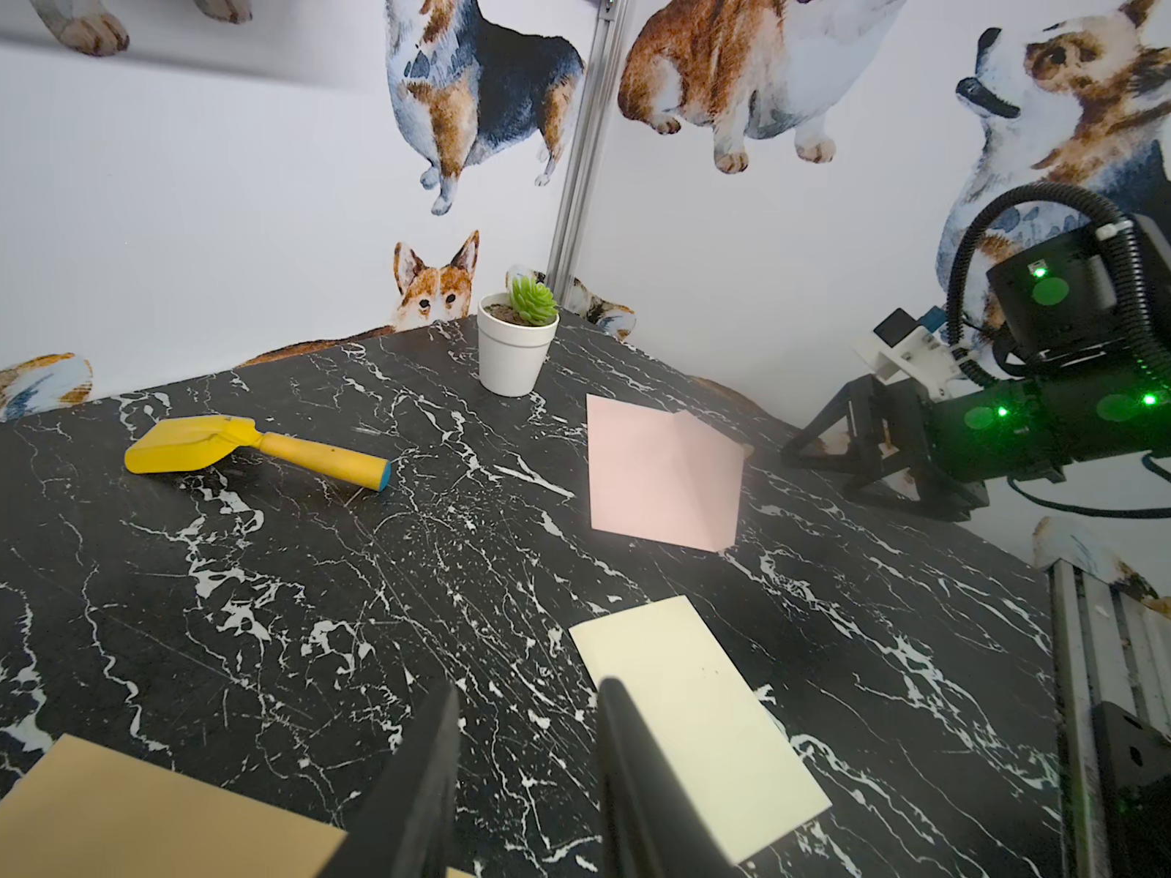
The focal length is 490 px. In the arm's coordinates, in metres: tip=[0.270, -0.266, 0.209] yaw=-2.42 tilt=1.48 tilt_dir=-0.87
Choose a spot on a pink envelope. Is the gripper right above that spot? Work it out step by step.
Pink envelope: at (665, 467)
Spot straight below the gripper: below the picture
Offset right in the picture ≈ 0.178 m
Offset up in the picture ≈ 0.360 m
Picture right, in the arm's axes = (cos(yaw), sin(yaw)) = (cos(-2.42), sin(-2.42)) = (-0.751, -0.661)
Picture up, in the arm's axes = (-sin(yaw), cos(yaw)) = (0.661, -0.751)
Move = offset right × picture right + offset up × picture up = 0.178 × (-0.751, -0.661) + 0.360 × (0.661, -0.751) = (0.104, -0.388) m
Target = tip + move = (0.270, -0.266) + (0.104, -0.388) = (0.374, -0.654) m
Length of the move = √(0.104² + (-0.388)²) = 0.402 m
Lined up (within 0.02 m)? 0.402 ≥ 0.02, so no
